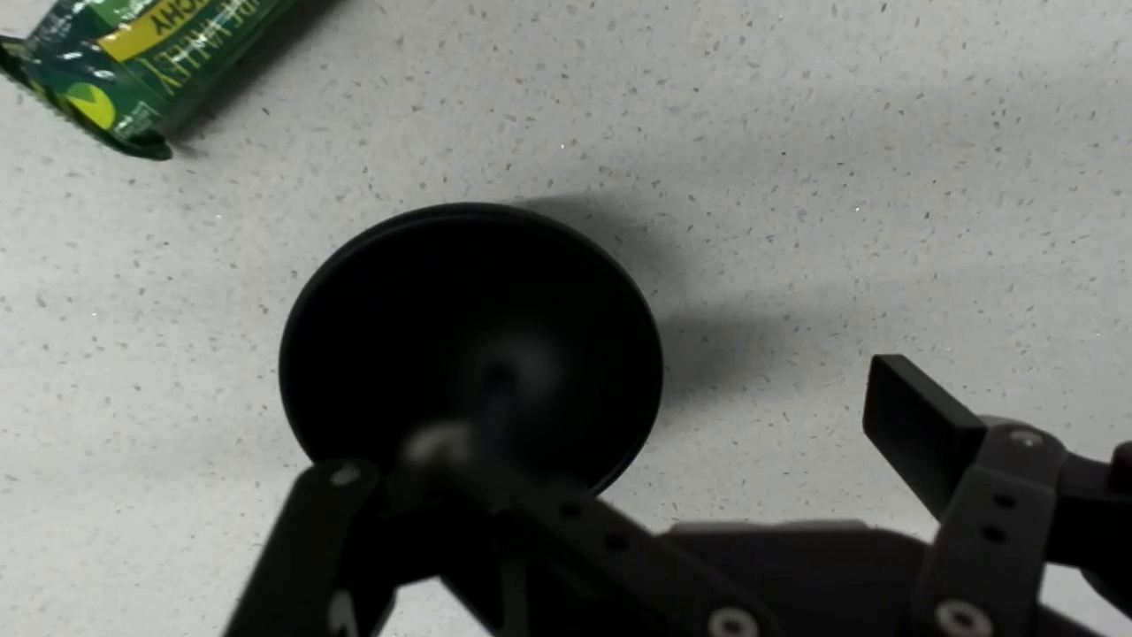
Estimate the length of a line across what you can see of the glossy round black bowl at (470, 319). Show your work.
True span ≈ 11.6 cm
Edge pixels: (287, 321), (661, 360)
Span in pixels = √((661 - 287)² + (360 - 321)²) = 376 px
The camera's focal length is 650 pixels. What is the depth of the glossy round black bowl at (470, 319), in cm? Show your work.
Depth = focal length × true span / span in pixels = 650 × 11.6 / 376 = 20.1 cm
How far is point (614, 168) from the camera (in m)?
0.243
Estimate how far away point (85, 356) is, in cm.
25.6
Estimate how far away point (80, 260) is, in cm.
24.0
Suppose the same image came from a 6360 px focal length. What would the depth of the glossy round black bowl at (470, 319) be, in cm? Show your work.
Depth = focal length × true span / span in pixels = 6360 × 11.6 / 376 = 196.2 cm
